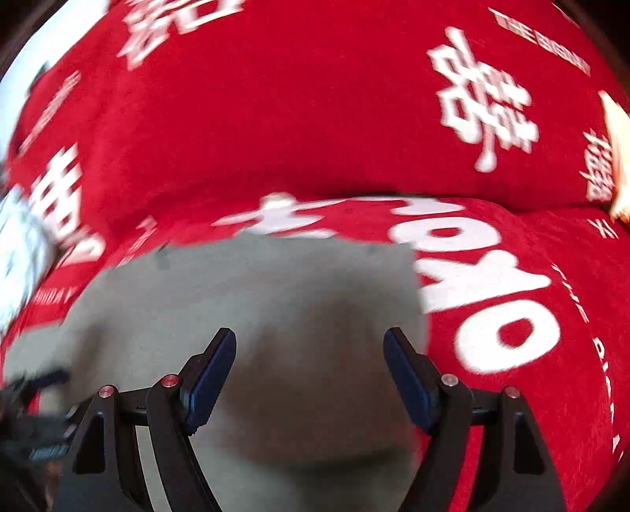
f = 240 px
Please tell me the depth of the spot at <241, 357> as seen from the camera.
Approximately 6.4 inches.

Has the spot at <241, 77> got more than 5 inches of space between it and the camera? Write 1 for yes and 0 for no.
1

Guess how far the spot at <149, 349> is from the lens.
Approximately 7.0 inches.

